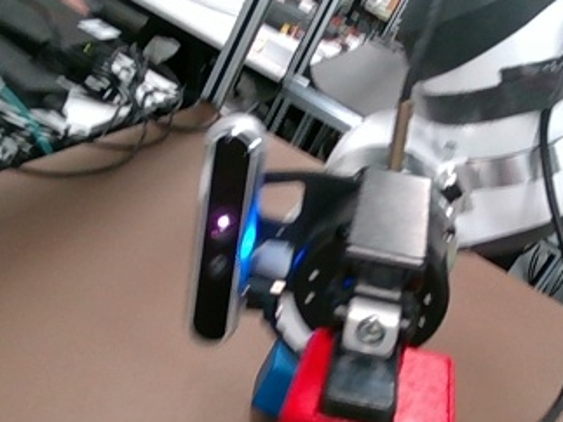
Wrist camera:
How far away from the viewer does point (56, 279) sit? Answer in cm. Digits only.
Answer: 69.1
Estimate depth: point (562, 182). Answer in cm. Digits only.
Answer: 47.7
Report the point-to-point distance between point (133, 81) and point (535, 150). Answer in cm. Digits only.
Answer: 93.9
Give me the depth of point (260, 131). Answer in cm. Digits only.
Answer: 38.7
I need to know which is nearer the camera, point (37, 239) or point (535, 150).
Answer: point (535, 150)
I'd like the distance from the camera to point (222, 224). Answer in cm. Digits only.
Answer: 39.3
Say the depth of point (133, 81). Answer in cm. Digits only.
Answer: 126.9
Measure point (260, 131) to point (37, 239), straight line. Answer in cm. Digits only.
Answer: 43.0
